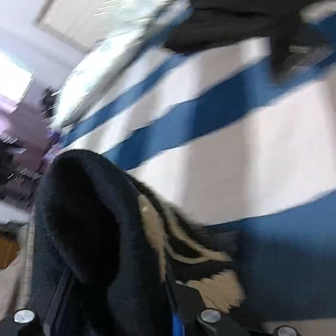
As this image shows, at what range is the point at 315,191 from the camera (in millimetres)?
279

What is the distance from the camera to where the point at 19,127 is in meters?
3.94

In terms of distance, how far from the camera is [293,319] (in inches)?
8.03

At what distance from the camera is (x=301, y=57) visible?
37.7cm

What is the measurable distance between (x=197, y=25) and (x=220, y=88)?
232 mm

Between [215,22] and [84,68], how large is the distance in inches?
34.12

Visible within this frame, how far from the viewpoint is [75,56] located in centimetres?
203.9

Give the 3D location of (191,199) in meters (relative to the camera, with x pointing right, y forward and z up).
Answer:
(0.040, 0.443, -0.053)

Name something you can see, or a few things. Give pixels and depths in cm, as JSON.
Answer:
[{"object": "black garment", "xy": [245, 0], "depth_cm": 49.9}, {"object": "striped bed", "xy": [309, 140], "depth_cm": 32.0}]

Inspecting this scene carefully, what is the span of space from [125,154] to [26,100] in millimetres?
3993

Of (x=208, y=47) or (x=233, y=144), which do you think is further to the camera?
(x=208, y=47)

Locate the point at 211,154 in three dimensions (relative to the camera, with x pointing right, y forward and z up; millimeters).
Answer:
(77, 462, 24)

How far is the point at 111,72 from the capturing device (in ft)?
3.86

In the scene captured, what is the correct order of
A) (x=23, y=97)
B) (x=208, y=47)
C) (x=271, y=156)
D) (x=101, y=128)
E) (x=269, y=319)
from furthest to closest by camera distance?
(x=23, y=97), (x=101, y=128), (x=208, y=47), (x=271, y=156), (x=269, y=319)

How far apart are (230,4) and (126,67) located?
0.74 meters

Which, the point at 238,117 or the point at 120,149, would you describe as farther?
the point at 120,149

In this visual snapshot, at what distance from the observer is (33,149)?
12.994 feet

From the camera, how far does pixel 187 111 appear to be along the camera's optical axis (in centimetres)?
59.0
